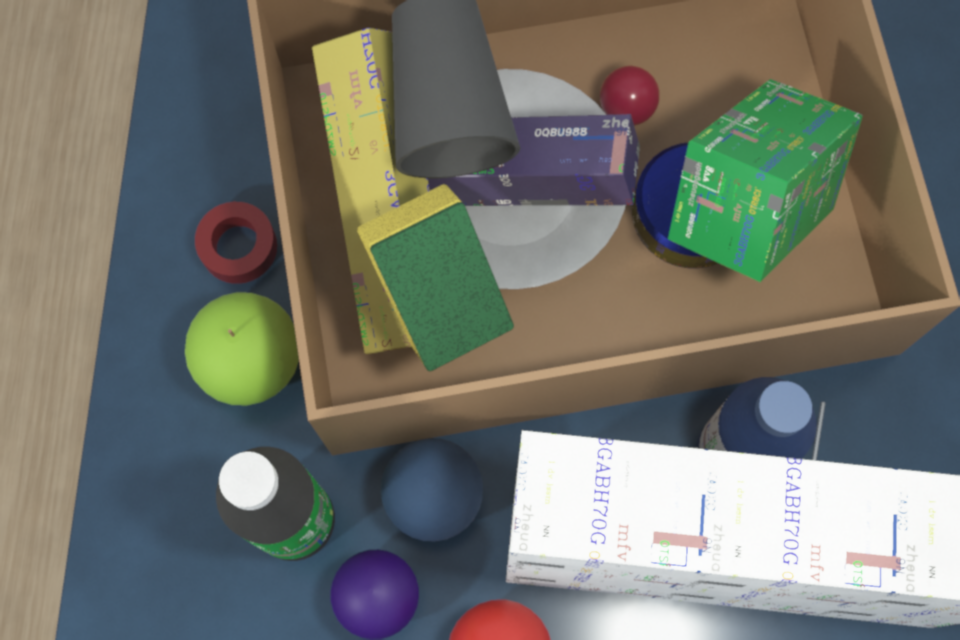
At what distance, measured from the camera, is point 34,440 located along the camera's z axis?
162.5 centimetres

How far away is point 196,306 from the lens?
2.974 ft

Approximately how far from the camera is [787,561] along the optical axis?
65.8 cm

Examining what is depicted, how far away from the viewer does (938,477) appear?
26.35 inches

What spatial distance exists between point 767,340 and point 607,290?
157 mm

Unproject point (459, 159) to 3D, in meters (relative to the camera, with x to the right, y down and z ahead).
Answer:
(-0.013, -0.105, 0.841)

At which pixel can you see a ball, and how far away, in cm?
(630, 93), 89.8 cm

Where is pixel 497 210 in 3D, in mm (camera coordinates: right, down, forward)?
(13, -78, 917)

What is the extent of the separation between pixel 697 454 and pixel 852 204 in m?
0.328

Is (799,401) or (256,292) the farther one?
(256,292)

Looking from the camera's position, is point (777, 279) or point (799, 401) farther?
point (777, 279)

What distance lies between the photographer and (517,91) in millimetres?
933

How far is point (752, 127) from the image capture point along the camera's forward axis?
79.2 cm

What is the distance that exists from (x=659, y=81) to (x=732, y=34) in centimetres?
6.8

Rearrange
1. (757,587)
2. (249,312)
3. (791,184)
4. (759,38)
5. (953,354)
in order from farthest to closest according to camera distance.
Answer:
(759,38), (953,354), (249,312), (791,184), (757,587)

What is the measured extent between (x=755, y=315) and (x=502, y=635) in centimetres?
28.9

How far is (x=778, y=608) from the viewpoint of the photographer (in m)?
0.822

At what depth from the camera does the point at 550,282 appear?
0.906 meters
